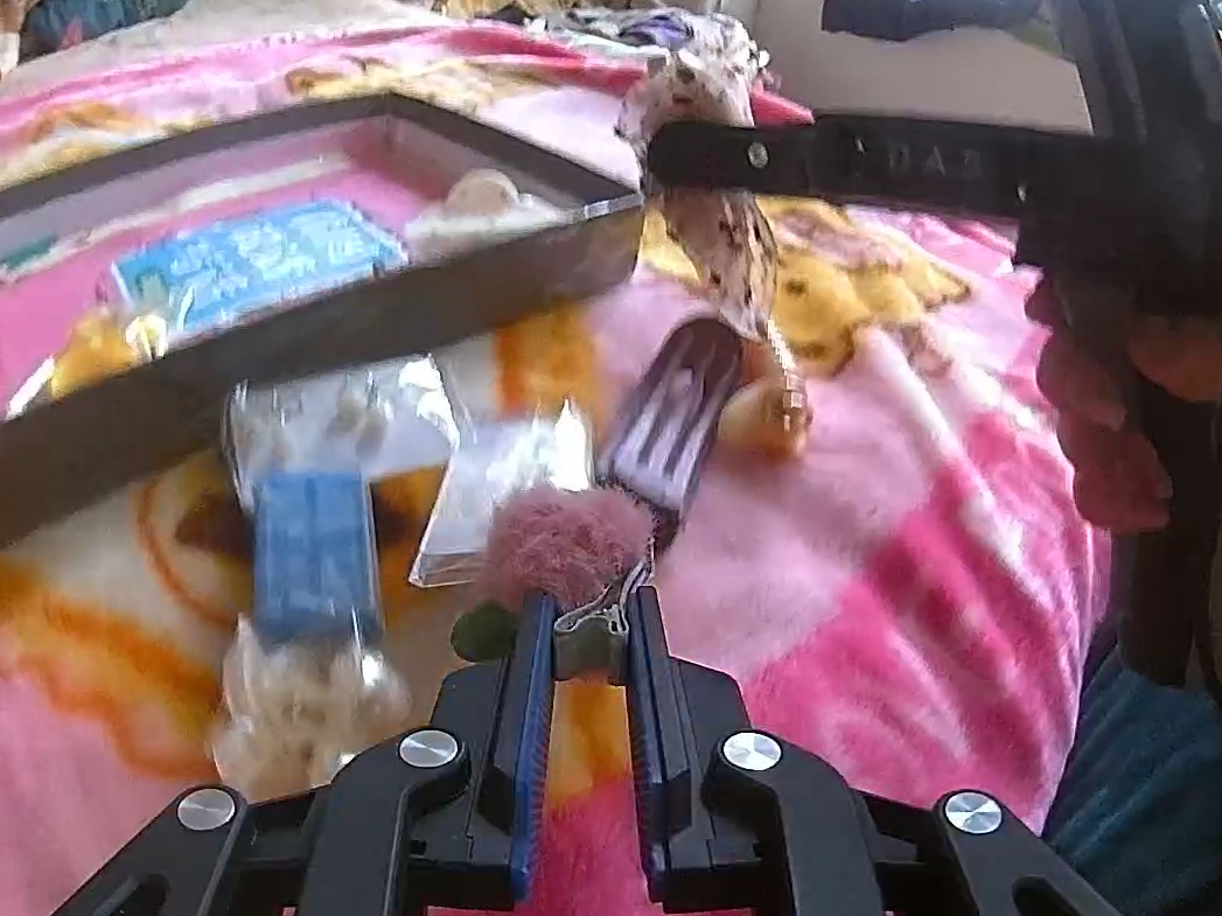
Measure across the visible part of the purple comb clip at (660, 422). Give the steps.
Physical size ≈ 3.3 cm
Opposite edges: (623, 405), (711, 445)
Size in the image = sqrt((711 - 623)^2 + (445 - 405)^2) = 97 px
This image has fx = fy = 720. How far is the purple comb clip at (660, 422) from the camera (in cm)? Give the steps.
Depth = focal length * physical size / size in the image = 720 * 3.3 / 97 = 24.5 cm
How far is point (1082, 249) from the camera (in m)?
0.107
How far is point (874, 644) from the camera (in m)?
0.197
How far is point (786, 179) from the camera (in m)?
0.163
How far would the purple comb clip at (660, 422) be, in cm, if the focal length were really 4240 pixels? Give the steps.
Depth = focal length * physical size / size in the image = 4240 * 3.3 / 97 = 144.2 cm
